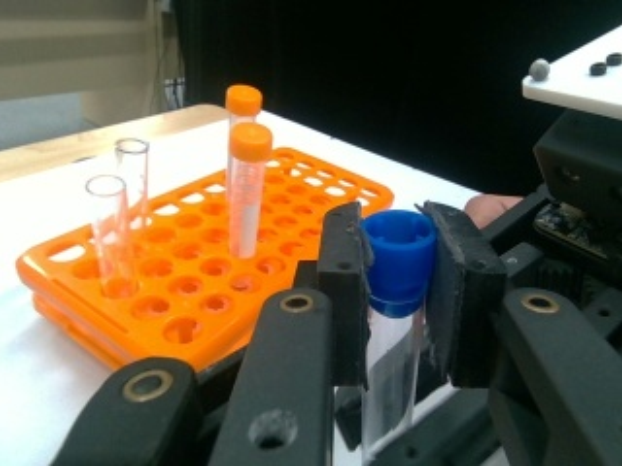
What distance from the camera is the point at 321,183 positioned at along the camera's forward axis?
35.6 centimetres

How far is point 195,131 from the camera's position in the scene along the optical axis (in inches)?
20.81

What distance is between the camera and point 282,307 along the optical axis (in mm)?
72

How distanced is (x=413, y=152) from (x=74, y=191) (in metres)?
0.940

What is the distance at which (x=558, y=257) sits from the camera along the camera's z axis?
0.463ft

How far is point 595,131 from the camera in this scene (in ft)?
0.378

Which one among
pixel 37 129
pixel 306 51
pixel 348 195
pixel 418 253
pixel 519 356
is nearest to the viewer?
pixel 519 356

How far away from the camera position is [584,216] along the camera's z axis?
0.458 ft

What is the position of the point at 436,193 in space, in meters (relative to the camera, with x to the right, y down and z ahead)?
(0.143, -0.045, 0.470)

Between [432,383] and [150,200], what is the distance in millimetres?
234

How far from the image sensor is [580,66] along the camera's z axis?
0.119 metres

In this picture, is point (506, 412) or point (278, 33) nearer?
point (506, 412)

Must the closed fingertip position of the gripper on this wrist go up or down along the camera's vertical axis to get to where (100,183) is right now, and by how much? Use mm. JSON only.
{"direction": "up", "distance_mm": 22}

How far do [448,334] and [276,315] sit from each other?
1.37 inches

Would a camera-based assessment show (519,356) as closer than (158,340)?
Yes

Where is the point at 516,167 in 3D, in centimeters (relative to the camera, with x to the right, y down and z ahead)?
(50.7, -16.1, 99.8)

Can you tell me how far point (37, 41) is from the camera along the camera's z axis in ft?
4.726

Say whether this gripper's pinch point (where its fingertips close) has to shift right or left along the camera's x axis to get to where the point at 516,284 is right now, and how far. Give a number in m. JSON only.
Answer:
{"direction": "right", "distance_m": 0.051}

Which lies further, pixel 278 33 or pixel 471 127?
pixel 278 33

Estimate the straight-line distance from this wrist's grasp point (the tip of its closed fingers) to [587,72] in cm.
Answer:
7.8

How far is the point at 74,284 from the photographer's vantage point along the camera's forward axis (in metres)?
0.223

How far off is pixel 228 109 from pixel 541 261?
7.73 inches

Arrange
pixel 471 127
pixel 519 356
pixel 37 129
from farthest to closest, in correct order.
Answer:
pixel 37 129 > pixel 471 127 > pixel 519 356

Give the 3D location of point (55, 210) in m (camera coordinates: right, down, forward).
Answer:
(-0.204, -0.018, 0.357)

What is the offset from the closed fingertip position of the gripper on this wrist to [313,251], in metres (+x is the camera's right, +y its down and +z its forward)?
(-0.018, 0.010, 0.162)

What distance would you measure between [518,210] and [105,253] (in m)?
0.182

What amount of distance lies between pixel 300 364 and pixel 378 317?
0.042 metres
